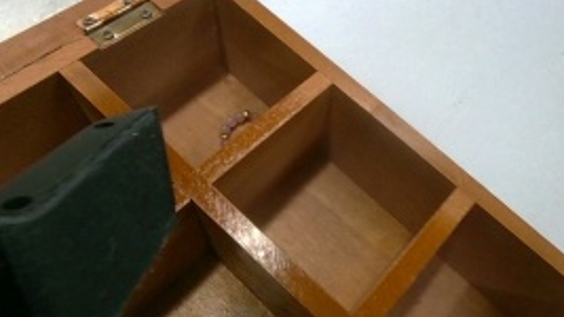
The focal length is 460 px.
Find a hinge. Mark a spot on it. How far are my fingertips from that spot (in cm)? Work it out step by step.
Where the fingertips would meet: pixel (369, 153), depth ≈ 10.8 cm
Hinge: pixel (132, 11), depth ≈ 16.3 cm
Ahead = object depth - fingertip depth = 16.3 - 10.8 = 5.5 cm
Right of the fingertips ≈ -8.2 cm
Down from the fingertips ≈ -5.3 cm
Straight-line distance = √(ahead² + right² + down²) = √(5.5² + (-8.2)² + (-5.3)²) = 11.2 cm
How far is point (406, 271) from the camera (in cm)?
13.6
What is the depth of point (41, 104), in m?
0.148
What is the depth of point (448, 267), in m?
0.192
